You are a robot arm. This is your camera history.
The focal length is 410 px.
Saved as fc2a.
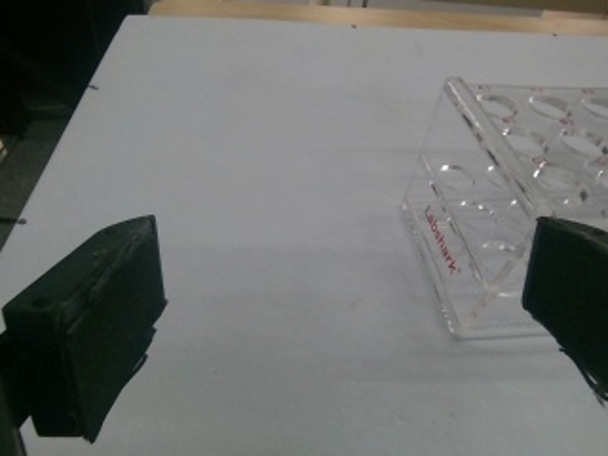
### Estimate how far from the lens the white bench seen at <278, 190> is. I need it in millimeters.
222 mm

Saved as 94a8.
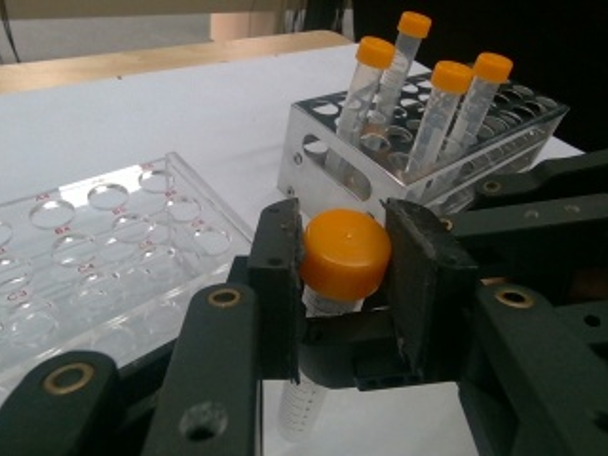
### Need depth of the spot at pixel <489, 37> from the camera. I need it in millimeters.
1094 mm

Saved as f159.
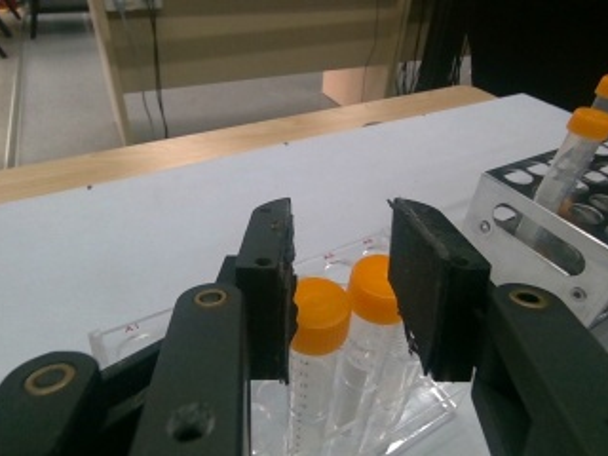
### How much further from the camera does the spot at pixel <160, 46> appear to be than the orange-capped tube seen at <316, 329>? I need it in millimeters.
1276 mm

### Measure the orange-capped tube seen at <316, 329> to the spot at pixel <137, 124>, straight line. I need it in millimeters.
1758 mm

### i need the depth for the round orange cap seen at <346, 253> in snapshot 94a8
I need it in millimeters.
96 mm

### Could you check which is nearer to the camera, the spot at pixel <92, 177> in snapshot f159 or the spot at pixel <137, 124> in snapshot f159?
the spot at pixel <92, 177> in snapshot f159

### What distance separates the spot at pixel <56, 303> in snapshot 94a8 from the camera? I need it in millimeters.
142 mm

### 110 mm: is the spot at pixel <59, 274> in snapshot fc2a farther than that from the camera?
no

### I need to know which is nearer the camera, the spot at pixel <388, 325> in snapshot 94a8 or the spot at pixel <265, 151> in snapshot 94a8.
the spot at pixel <388, 325> in snapshot 94a8

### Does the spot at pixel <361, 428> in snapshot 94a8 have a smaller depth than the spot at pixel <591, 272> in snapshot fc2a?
no

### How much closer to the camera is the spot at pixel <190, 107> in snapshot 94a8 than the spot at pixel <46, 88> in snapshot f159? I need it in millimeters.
1953 mm

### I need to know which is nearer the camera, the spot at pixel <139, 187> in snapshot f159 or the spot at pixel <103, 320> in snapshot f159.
the spot at pixel <103, 320> in snapshot f159

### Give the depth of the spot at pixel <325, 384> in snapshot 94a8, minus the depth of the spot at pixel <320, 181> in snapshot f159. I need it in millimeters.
-286 mm

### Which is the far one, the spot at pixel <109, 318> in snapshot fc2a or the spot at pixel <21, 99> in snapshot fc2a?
the spot at pixel <21, 99> in snapshot fc2a

